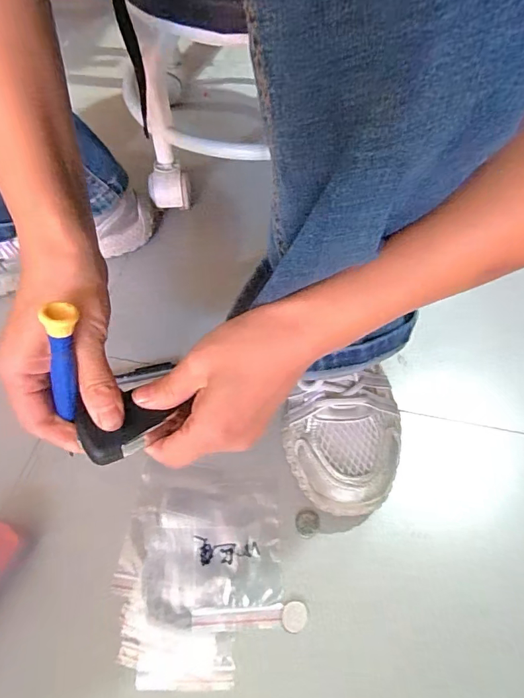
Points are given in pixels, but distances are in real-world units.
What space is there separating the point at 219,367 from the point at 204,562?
0.19 metres

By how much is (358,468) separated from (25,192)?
0.932 ft

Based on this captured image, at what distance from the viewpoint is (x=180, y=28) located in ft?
1.32

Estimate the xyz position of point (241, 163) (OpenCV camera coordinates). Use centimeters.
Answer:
(-2.5, -23.4, 54.2)

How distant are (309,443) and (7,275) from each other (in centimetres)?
36.2

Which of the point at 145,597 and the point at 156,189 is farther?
the point at 156,189

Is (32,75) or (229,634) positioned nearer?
(32,75)

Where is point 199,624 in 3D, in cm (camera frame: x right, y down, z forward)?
(-4.6, 20.2, 31.5)

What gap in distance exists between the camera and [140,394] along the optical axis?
0.26 m

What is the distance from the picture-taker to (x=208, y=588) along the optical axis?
0.33m

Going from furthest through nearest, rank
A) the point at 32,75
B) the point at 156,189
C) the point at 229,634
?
the point at 156,189
the point at 229,634
the point at 32,75

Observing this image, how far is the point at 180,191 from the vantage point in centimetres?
51.5

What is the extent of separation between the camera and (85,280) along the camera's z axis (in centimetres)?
22.9

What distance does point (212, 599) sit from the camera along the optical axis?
1.060ft

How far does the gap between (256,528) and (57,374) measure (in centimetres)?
20.9

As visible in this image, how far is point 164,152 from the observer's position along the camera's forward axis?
0.49 metres

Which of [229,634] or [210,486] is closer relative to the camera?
[229,634]

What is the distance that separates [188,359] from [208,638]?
219 millimetres

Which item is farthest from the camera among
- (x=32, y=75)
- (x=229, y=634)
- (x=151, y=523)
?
(x=151, y=523)

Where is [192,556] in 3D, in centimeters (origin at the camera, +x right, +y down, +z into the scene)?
(-5.5, 16.4, 33.9)

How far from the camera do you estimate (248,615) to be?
31.9cm

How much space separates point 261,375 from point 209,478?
0.598 ft

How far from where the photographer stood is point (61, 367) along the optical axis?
22.6 centimetres
